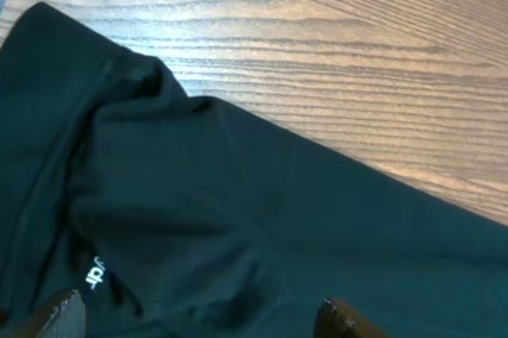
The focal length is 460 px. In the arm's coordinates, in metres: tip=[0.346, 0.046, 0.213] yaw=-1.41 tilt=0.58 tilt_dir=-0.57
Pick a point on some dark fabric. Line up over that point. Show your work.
Dark fabric: pixel (236, 222)
Where the gripper would land: (67, 192)
Offset right in the picture ~ 0.123 m
Offset up in the picture ~ -0.027 m
Picture right, in the arm's axes = (cos(yaw), sin(yaw)) = (cos(-1.41), sin(-1.41)) = (0.160, -0.987)
Picture up, in the arm's axes = (-sin(yaw), cos(yaw)) = (0.987, 0.160)
Move = offset right * picture right + offset up * picture up = 0.123 * (0.160, -0.987) + (-0.027) * (0.987, 0.160) = (-0.007, -0.126) m
Target = tip + move = (0.346, 0.046) + (-0.007, -0.126) = (0.339, -0.080) m
Distance to move = sqrt((-0.007)**2 + (-0.126)**2) = 0.126 m
Already lined up (within 0.02 m)? 0.126 >= 0.02, so no
